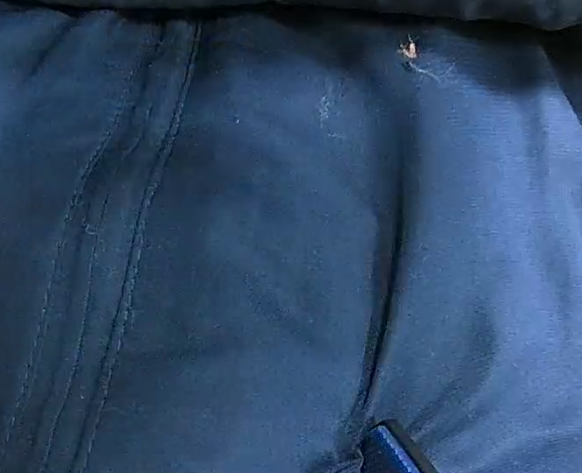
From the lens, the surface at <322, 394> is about 10.4 cm away.
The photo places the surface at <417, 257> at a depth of 12.5 cm.
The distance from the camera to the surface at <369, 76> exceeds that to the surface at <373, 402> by 5.1 cm.
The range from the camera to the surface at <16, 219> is 11.2 cm.
